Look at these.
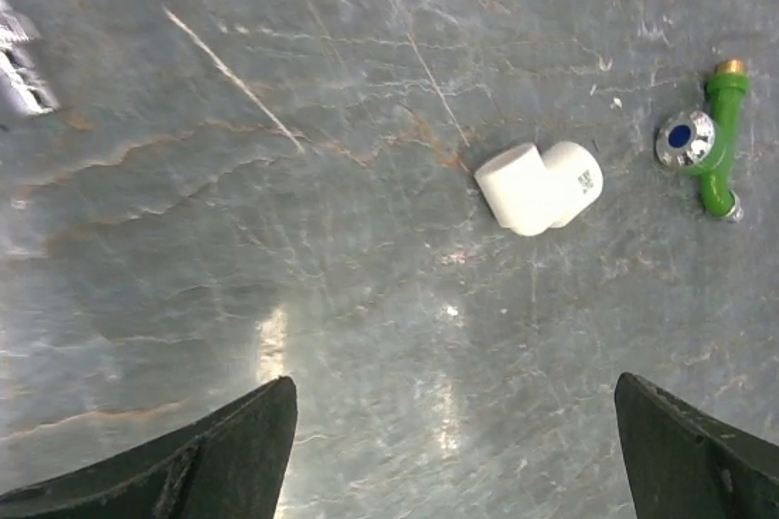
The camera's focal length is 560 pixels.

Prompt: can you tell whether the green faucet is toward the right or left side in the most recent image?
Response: right

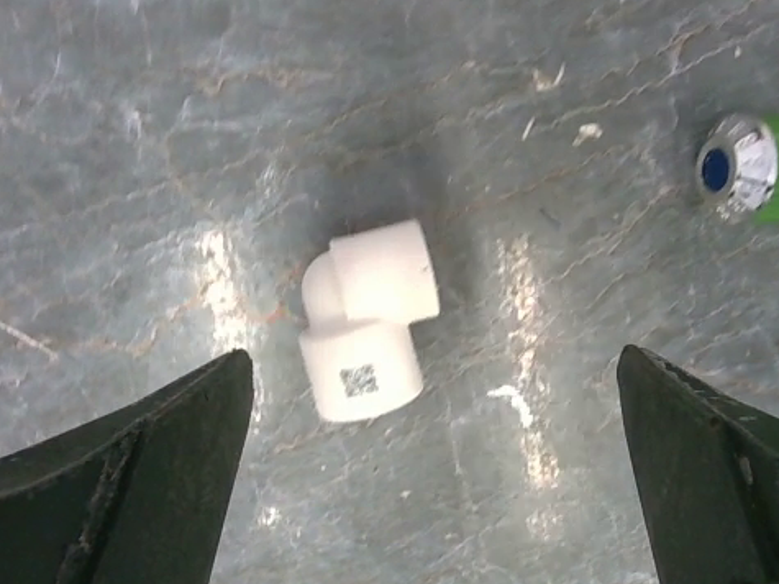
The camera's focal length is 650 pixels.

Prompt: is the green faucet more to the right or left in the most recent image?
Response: right

